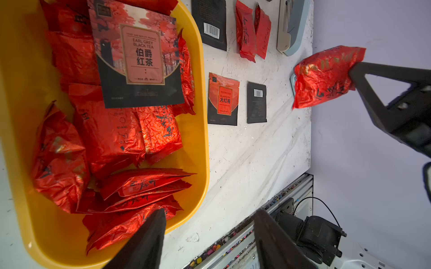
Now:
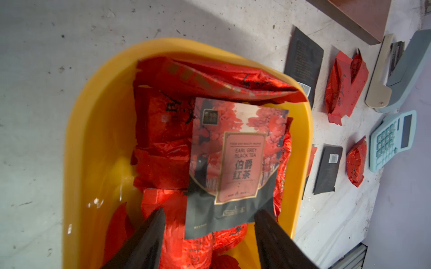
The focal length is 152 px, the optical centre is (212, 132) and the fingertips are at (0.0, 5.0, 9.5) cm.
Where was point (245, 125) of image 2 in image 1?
[138, 22]
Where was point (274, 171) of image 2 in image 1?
[177, 67]
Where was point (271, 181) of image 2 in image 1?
[176, 74]
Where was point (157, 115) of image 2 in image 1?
[67, 23]
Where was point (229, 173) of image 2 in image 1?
[132, 57]
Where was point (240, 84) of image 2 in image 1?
out of view
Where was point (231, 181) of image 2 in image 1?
[136, 66]
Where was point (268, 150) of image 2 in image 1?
[166, 48]
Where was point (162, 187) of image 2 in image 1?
[84, 80]
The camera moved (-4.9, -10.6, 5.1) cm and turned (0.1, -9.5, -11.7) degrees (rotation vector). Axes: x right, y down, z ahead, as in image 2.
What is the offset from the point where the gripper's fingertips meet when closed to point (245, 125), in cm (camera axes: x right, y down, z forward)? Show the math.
In image 1: (138, 22)
Lens distortion: small, but non-square pixels can throw off triangulation
Estimated depth: about 10.6 cm
Right of the camera = (x - centre x) * depth / focal length = (245 - 212) * 10.6 / 152 = 2.3 cm
Down from the camera = (y - centre y) * depth / focal length = (125 - 132) * 10.6 / 152 = -0.5 cm
Offset = (right, down, depth) - fingertips = (2.3, -0.5, 10.6) - (0.0, 5.0, 9.5) = (2.3, -5.5, 1.1) cm
Between the fingers? no
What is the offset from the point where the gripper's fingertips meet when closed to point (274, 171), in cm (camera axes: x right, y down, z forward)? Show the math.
In image 1: (177, 67)
Lens distortion: small, but non-square pixels can throw off triangulation
Estimated depth: about 12.9 cm
Right of the camera: about 5.4 cm
Down from the camera: about 3.1 cm
Offset = (right, down, depth) - fingertips = (5.4, 3.1, 12.9) - (0.0, 5.0, 9.5) = (5.4, -1.9, 3.4) cm
Between the fingers? no
